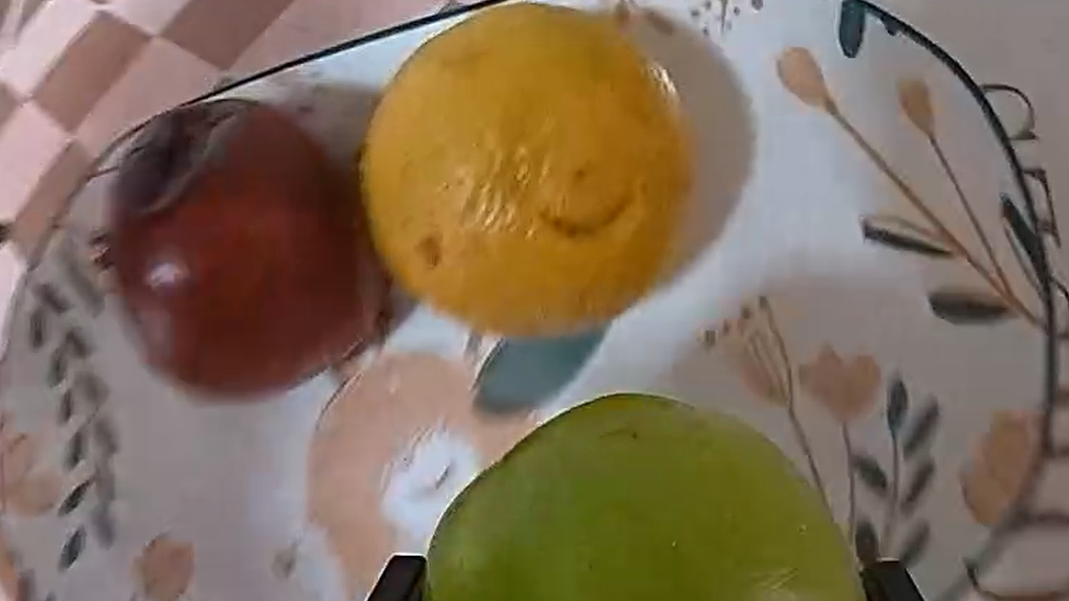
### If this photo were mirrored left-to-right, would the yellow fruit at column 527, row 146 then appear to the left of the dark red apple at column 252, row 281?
Yes.

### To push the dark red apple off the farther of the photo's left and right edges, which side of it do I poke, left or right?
Left.

